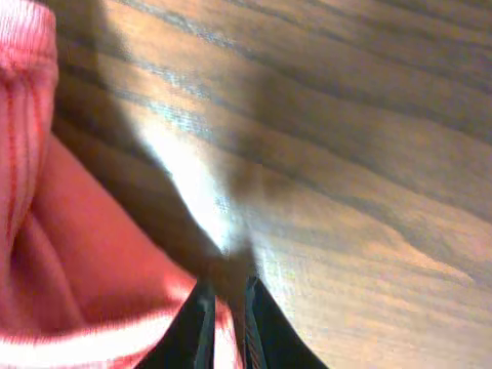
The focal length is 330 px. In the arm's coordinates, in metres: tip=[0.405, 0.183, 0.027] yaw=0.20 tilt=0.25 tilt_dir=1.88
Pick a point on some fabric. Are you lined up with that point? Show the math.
Fabric: at (43, 287)
Where the gripper would land: (229, 254)
Gap right in the picture ≈ -0.066 m
Gap up in the picture ≈ -0.006 m
Picture right, in the arm's axes = (cos(yaw), sin(yaw)) = (cos(0.20), sin(0.20)) = (0.980, 0.199)
Picture up, in the arm's axes = (-sin(yaw), cos(yaw)) = (-0.199, 0.980)
Move = gap right * picture right + gap up * picture up = -0.066 * (0.980, 0.199) + (-0.006) * (-0.199, 0.980) = (-0.063, -0.019) m
Goal = tip + move = (0.405, 0.183) + (-0.063, -0.019) = (0.342, 0.164) m
Length of the move = sqrt((-0.063)^2 + (-0.019)^2) = 0.066 m
Lined up (within 0.02 m)? 0.066 >= 0.02, so no
